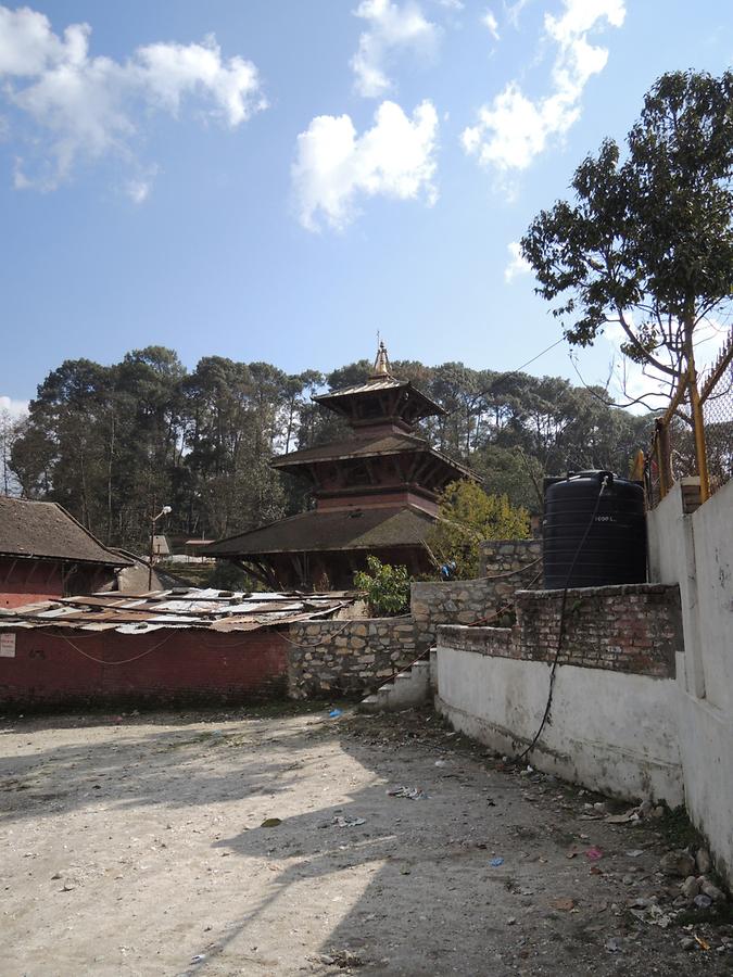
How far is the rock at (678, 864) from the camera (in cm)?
455.1
